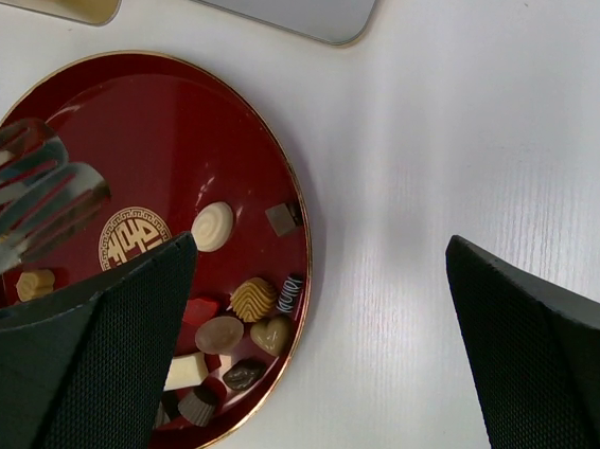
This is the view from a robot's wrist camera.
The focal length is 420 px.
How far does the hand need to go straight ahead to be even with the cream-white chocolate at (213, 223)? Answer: 9.1 centimeters.
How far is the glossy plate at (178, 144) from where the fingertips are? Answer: 20.9 centimeters.
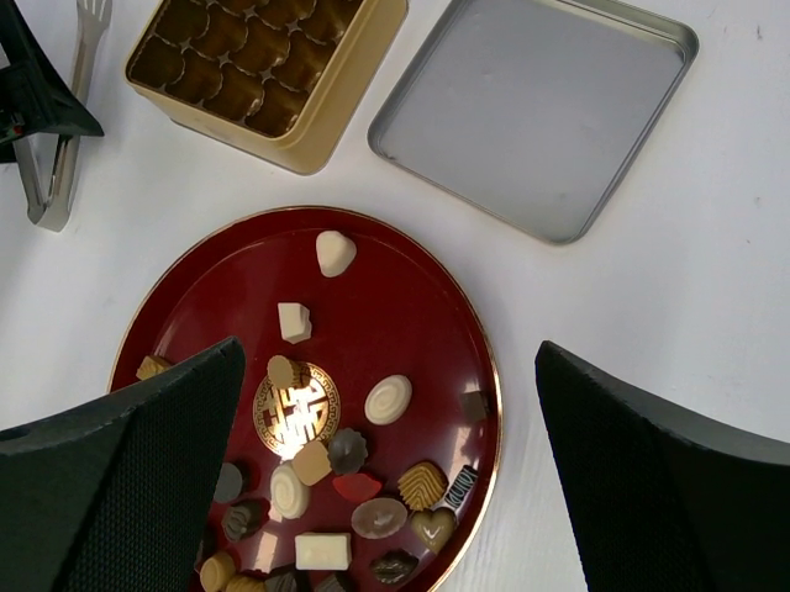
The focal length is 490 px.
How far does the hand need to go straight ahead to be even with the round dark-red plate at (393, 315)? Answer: 13.4 centimeters.
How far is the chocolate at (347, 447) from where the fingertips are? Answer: 19.4 centimeters.
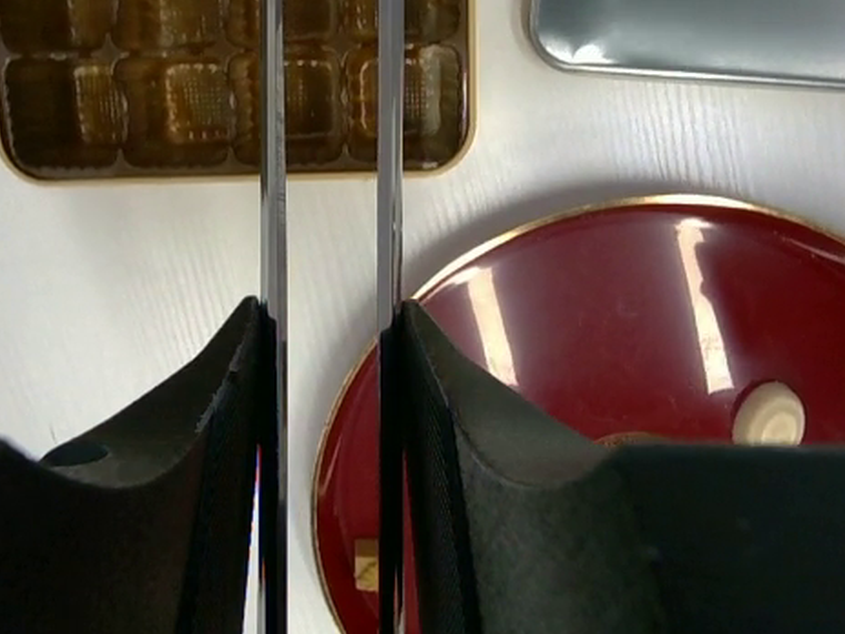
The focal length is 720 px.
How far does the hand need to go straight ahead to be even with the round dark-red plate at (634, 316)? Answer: 9.3 centimeters.
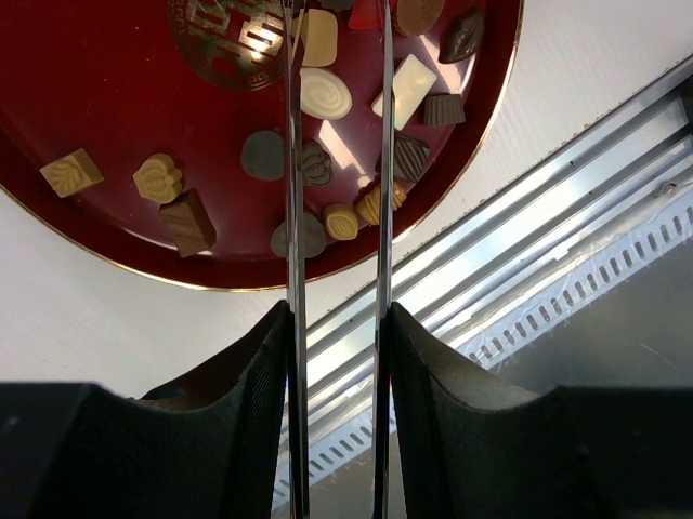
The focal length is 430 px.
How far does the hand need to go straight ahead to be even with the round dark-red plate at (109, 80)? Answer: 14.0 centimeters.
